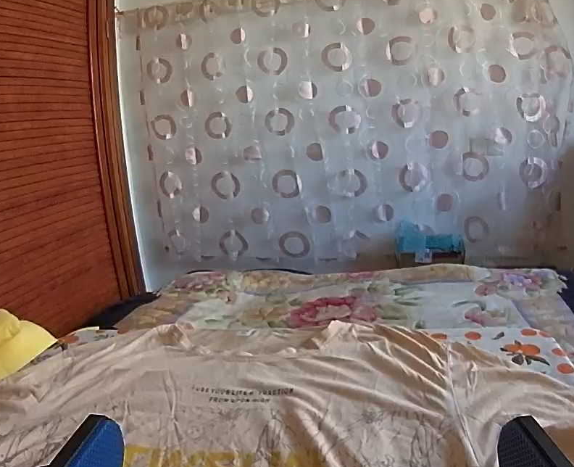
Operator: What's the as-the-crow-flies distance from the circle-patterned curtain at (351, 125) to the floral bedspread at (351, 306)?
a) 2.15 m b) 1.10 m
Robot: b)
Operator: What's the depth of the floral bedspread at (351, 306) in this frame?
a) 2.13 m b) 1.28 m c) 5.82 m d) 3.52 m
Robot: b)
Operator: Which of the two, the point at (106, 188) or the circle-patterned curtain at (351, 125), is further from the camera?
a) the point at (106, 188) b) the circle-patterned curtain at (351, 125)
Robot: b)
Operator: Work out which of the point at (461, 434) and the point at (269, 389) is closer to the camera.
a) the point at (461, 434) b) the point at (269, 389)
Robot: a)
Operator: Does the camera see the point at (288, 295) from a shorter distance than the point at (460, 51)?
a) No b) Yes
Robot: b)
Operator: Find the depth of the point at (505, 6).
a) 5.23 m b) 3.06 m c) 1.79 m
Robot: c)
